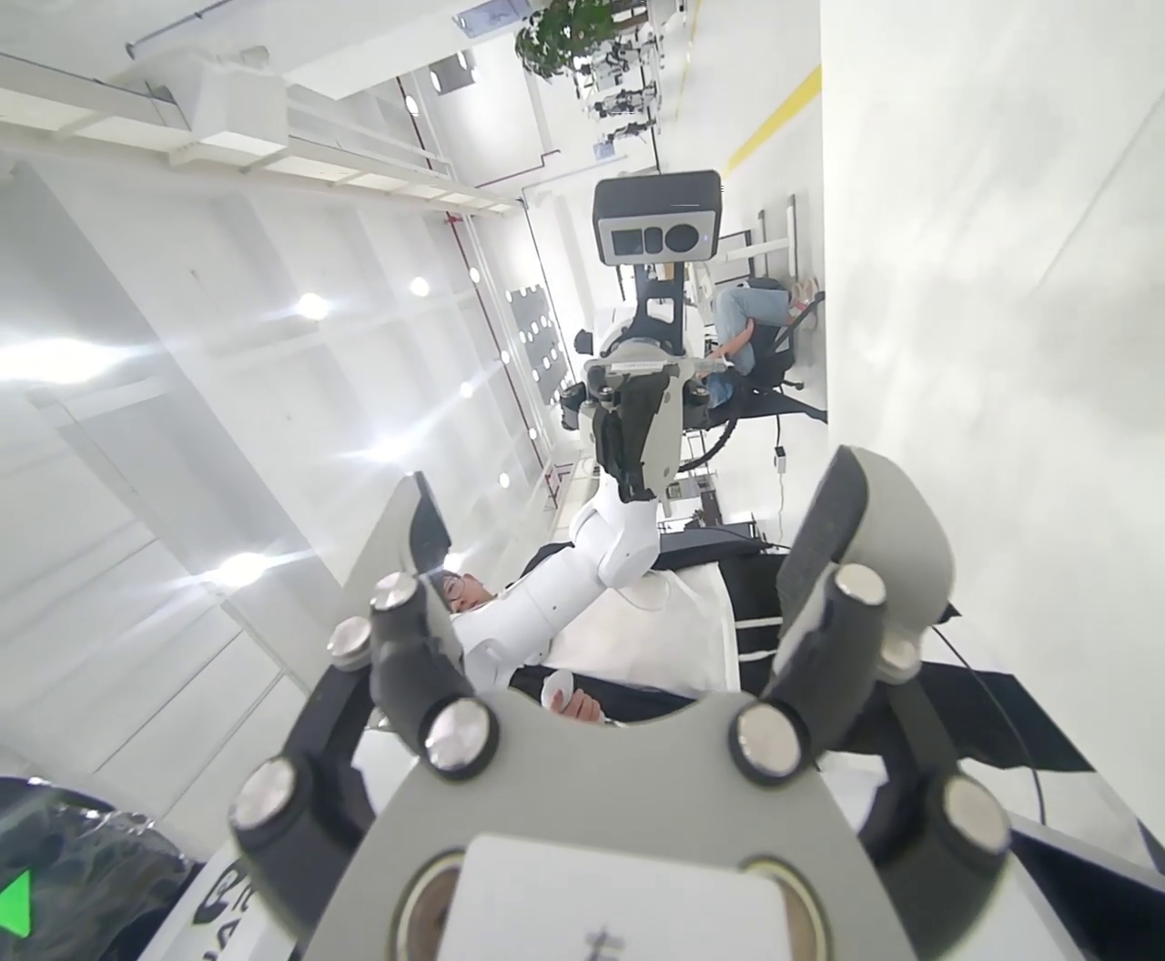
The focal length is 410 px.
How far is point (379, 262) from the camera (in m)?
5.46
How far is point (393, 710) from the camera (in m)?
0.07
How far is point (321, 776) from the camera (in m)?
0.06
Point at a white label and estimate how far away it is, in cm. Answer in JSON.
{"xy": [528, 899], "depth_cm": 4.7}
